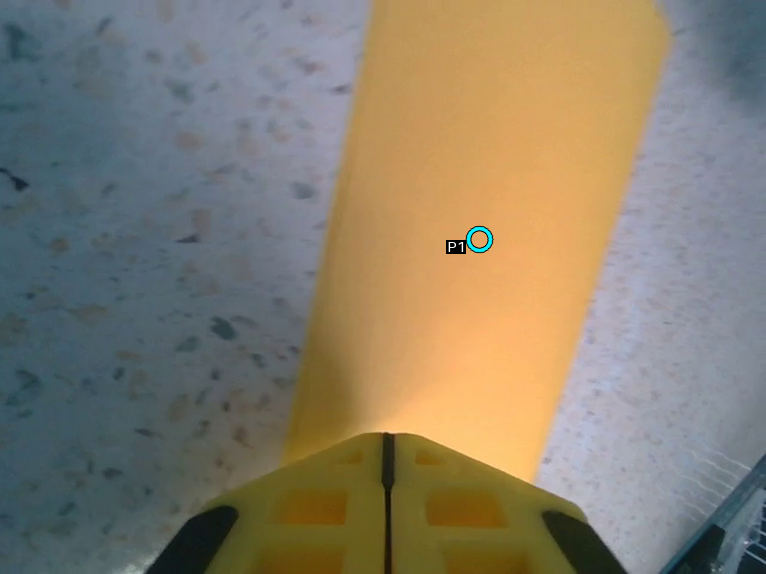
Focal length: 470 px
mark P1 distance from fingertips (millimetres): 52
